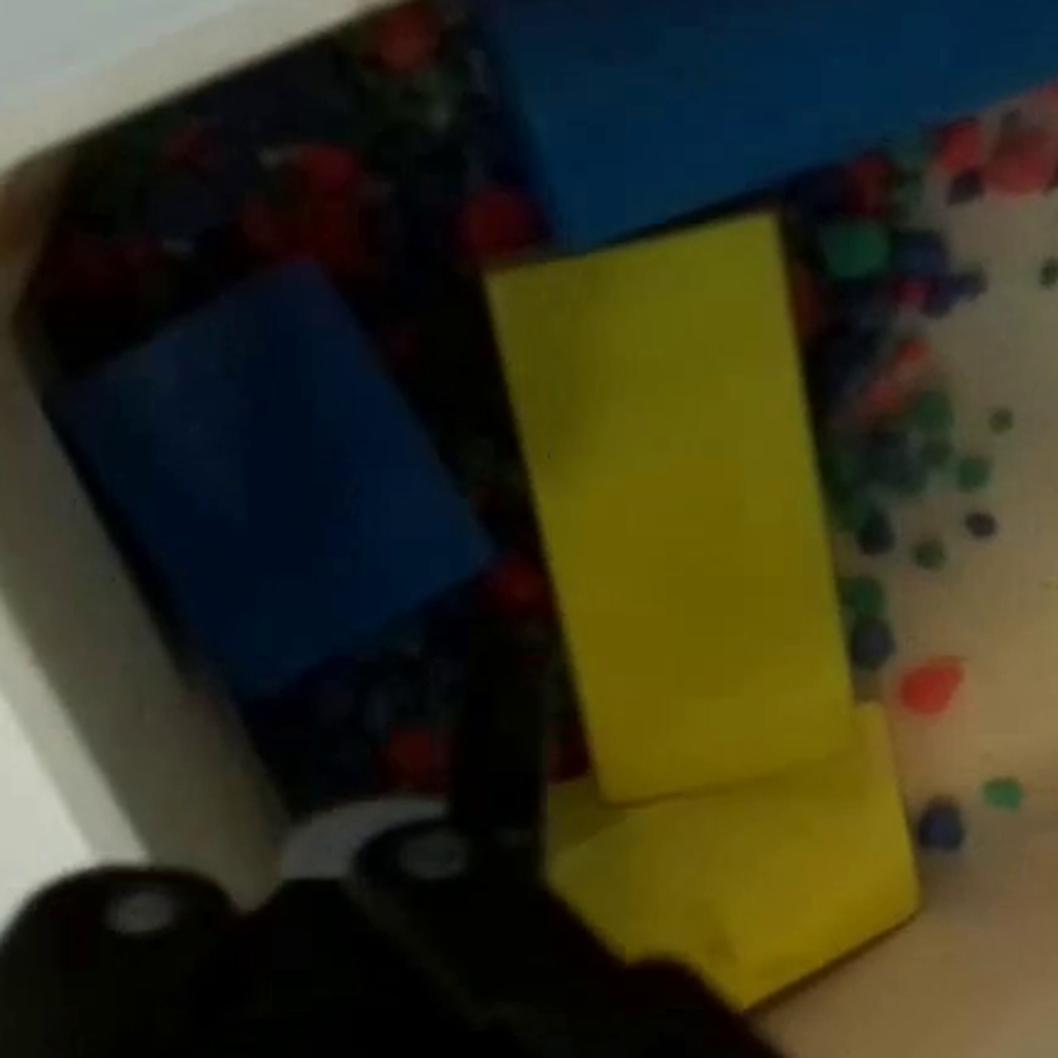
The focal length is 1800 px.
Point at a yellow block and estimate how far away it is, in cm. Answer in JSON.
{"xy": [651, 344], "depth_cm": 17.7}
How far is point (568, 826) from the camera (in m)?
0.19
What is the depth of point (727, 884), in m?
0.19
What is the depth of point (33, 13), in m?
0.18
